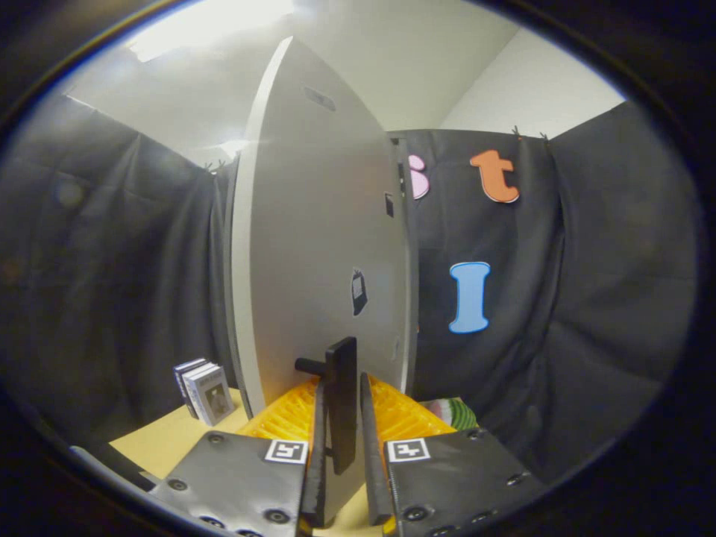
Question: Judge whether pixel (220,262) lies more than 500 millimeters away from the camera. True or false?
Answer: True.

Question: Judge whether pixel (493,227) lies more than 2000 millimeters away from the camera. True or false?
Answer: False.

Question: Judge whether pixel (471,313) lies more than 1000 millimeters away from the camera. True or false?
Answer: False.

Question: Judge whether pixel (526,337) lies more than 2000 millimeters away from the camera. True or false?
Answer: False.

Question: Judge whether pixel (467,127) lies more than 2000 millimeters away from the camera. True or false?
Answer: False.

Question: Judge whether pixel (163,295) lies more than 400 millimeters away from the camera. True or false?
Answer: True.

